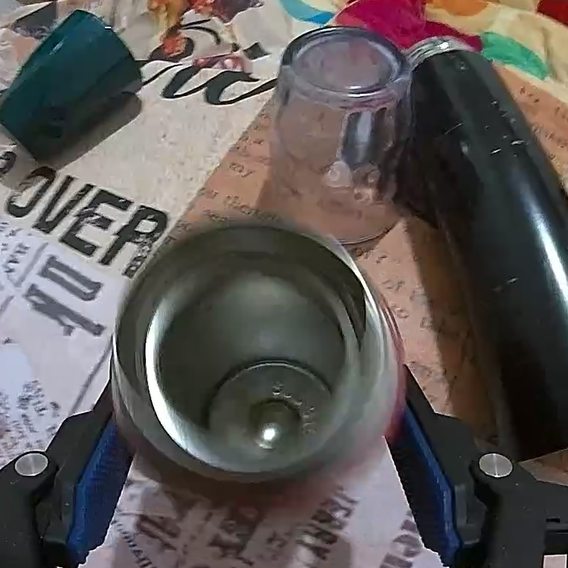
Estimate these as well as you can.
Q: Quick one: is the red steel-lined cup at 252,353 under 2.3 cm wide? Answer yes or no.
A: no
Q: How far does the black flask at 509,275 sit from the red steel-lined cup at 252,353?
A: About 11.3 cm apart.
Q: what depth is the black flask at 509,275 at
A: About 15.2 cm.
